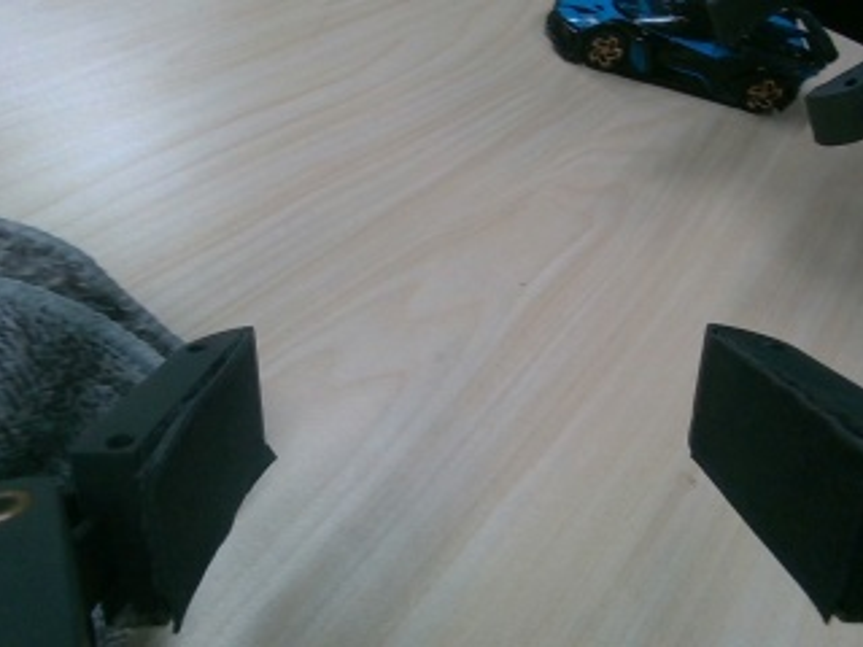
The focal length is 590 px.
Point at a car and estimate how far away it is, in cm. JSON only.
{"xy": [775, 49], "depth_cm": 29.9}
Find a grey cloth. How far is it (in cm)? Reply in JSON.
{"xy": [6, 343], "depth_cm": 11.8}
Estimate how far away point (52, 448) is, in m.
0.117
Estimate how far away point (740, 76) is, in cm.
30.9
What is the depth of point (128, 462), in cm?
6.3
